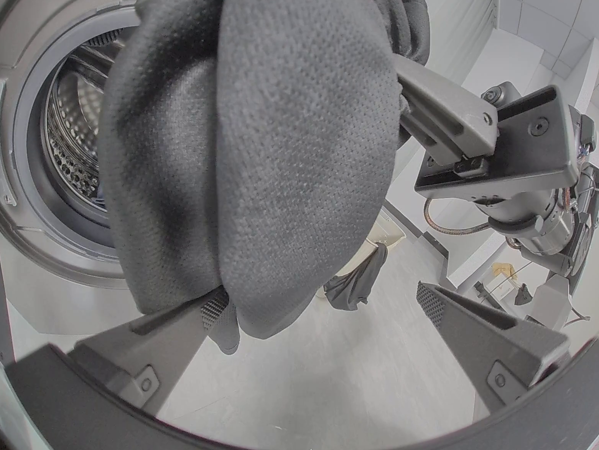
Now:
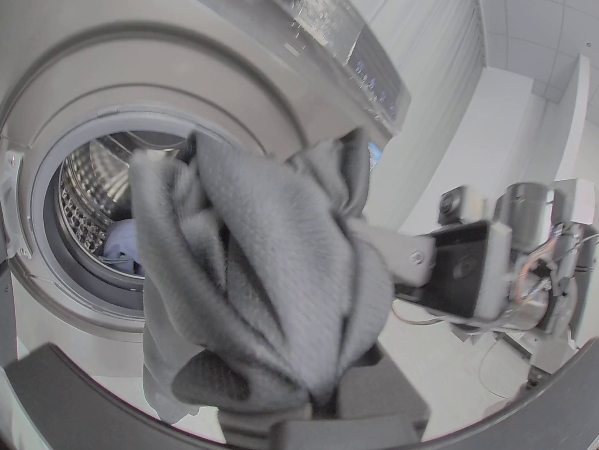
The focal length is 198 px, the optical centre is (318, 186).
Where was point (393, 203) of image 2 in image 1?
hidden
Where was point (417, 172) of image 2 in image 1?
hidden
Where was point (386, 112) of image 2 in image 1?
hidden
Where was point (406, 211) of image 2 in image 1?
[402, 163]
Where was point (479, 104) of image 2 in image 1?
[485, 63]
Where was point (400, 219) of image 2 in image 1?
[396, 170]
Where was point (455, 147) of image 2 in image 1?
hidden
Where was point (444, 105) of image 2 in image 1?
[450, 59]
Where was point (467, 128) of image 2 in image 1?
[470, 85]
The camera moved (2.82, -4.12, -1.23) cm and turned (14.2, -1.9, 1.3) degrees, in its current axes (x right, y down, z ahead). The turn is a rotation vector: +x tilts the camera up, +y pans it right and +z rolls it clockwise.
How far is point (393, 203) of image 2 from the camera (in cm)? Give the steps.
Same point in image 1: hidden, so can't triangulate
Depth by eye ≈ 185.7 cm
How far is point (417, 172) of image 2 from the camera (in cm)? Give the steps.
Same point in image 1: hidden, so can't triangulate
Depth by eye ≈ 185.3 cm
